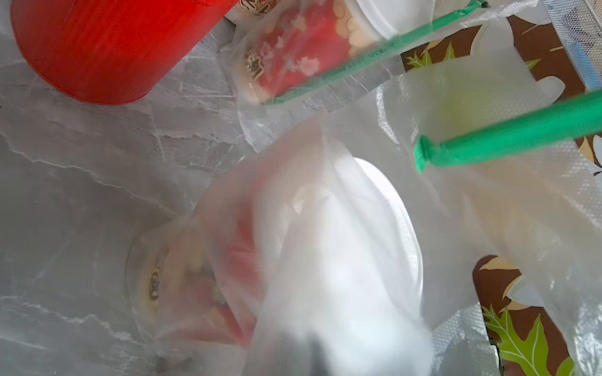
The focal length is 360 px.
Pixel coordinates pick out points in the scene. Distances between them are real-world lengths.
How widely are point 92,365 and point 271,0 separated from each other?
31.5 cm

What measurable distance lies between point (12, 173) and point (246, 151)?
0.191 metres

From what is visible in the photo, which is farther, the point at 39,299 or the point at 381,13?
the point at 381,13

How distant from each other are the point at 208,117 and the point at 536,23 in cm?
62.7

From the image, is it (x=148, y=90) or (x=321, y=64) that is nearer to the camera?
(x=148, y=90)

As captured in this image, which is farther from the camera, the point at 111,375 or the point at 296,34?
the point at 296,34

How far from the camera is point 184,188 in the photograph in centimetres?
30.1

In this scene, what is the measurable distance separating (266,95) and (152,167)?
0.434 feet

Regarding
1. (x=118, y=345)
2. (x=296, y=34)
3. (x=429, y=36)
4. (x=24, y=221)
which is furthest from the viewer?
(x=296, y=34)

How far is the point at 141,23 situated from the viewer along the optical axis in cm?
18.8

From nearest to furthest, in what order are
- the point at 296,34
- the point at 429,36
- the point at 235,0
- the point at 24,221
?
the point at 235,0 → the point at 24,221 → the point at 429,36 → the point at 296,34

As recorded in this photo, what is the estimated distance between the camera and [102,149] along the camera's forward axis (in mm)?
260

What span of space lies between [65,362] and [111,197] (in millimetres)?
97

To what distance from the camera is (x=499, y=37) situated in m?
0.665

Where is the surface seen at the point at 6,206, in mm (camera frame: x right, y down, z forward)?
(-174, 10, 213)

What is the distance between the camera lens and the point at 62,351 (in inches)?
8.65

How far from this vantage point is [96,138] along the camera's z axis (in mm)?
258

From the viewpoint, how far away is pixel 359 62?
302mm

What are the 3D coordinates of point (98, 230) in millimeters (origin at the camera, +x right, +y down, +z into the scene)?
(-138, 26, 247)

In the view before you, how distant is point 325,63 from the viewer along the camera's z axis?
307 mm

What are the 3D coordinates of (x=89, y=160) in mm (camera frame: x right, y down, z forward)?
(-149, -19, 252)

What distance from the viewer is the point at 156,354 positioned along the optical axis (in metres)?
0.258

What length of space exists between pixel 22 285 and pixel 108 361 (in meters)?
0.068
